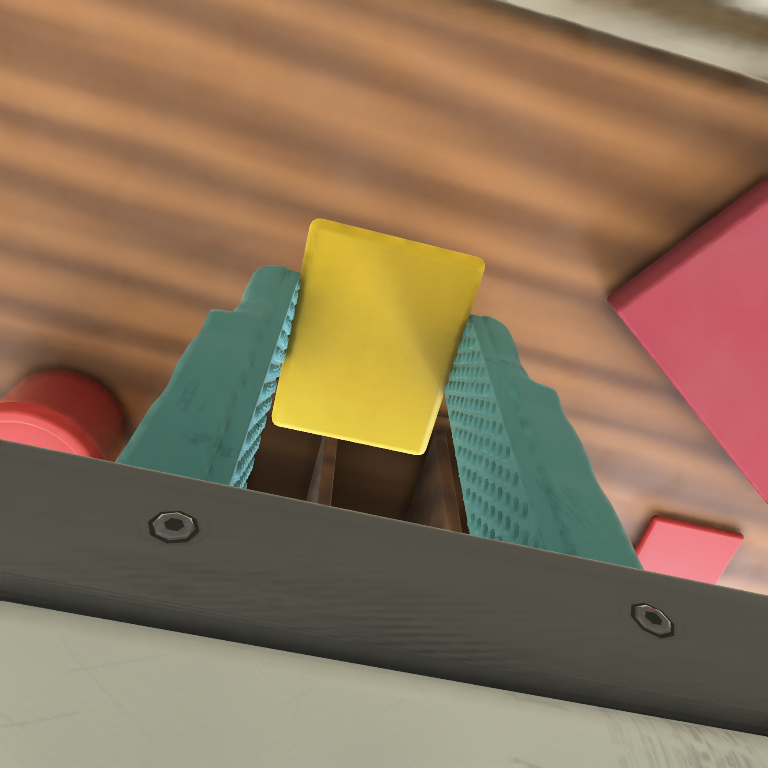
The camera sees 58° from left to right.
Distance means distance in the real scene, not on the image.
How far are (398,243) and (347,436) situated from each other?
57mm

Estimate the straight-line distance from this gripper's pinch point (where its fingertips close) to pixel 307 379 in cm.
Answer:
2.2

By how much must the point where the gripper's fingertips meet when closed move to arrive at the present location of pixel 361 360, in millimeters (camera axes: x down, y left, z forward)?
(7, 4, -1)

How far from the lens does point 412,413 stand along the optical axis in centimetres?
19.1

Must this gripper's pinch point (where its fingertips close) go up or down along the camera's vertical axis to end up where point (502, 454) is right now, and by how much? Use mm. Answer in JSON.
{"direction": "down", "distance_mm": 26}

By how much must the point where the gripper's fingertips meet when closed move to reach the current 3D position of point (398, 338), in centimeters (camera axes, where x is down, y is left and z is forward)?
(0.2, -0.6, -0.4)

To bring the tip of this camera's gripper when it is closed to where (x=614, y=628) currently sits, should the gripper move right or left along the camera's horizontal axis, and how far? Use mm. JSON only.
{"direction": "right", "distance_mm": 26}

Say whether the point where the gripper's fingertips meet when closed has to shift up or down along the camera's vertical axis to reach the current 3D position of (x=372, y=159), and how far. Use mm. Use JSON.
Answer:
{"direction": "up", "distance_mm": 91}

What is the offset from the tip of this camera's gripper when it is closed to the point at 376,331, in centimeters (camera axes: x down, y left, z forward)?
(0.0, 0.0, -0.5)

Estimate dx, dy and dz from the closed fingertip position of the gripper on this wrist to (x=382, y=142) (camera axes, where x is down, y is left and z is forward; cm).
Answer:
(-9.7, -0.2, 13.2)

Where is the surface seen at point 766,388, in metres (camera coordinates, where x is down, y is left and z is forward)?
(0.002, -0.195, 0.354)

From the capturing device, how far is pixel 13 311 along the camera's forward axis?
13.92 inches

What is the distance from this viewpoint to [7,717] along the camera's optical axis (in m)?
0.046

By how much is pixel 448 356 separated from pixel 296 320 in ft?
0.134

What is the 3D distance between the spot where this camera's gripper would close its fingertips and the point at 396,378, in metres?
0.013

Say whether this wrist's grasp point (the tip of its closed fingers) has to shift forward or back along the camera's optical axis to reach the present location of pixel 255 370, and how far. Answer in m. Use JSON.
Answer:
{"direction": "back", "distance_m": 0.061}

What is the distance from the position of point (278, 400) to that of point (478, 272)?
6.4 cm

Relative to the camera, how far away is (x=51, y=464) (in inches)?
2.79

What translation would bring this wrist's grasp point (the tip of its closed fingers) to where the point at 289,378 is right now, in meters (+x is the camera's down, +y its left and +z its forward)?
(0.012, 0.023, 0.001)

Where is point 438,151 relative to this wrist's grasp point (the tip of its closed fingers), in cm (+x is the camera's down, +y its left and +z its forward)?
(-9.4, -2.8, 13.4)
